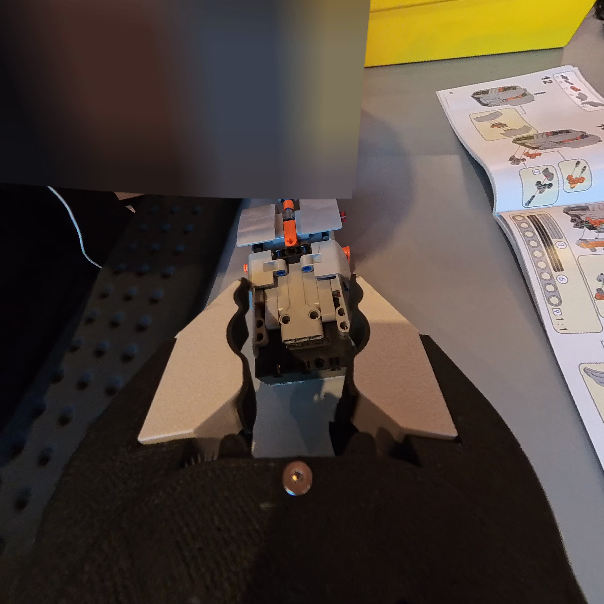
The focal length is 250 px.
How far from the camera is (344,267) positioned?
0.15m

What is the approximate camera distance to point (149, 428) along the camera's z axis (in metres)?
0.06

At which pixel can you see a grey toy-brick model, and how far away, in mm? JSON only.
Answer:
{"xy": [299, 307], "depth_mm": 143}

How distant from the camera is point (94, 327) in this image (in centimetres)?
18.5

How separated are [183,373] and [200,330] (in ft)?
0.07

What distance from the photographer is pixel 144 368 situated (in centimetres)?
7.9

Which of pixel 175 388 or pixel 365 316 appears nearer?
pixel 175 388

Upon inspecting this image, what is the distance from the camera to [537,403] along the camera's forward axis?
139 mm

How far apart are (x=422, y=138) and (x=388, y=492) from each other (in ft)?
0.98

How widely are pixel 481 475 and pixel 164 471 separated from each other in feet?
0.22

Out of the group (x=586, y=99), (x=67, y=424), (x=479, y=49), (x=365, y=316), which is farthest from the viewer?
(x=479, y=49)

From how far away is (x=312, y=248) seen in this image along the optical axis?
153 millimetres

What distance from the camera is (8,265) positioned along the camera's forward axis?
180 millimetres

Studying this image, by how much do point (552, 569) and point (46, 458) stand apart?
22.4cm

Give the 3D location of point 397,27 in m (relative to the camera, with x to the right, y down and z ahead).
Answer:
(0.107, -0.305, 0.282)

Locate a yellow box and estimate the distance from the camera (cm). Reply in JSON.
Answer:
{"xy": [473, 29], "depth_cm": 27.3}

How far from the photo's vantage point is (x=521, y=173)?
7.52 inches

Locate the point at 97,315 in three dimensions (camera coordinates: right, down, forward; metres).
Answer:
(-0.153, 0.010, 0.190)

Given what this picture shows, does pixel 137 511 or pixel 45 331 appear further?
pixel 45 331
